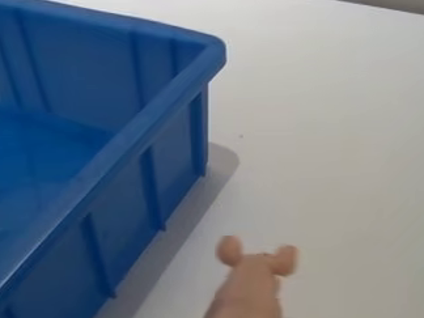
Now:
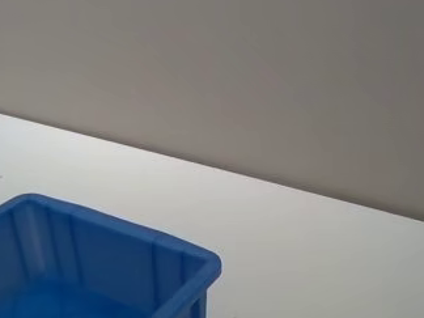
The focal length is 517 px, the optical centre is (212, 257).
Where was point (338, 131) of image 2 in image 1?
out of view
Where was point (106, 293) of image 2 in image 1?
[79, 119]
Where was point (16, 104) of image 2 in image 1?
out of view
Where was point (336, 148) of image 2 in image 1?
out of view
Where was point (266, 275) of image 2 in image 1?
[273, 88]
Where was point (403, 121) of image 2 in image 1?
out of view
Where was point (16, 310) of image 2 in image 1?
out of view
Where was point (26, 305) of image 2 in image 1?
out of view
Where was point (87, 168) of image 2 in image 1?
out of view
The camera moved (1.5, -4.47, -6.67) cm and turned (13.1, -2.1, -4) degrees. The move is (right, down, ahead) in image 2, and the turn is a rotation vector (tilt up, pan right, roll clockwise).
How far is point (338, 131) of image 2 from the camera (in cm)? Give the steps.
Same point in image 1: out of view, so can't triangulate
Depth ≈ 50.9 cm
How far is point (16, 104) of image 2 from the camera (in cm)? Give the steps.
Same point in image 1: out of view, so can't triangulate
Depth ≈ 70.3 cm
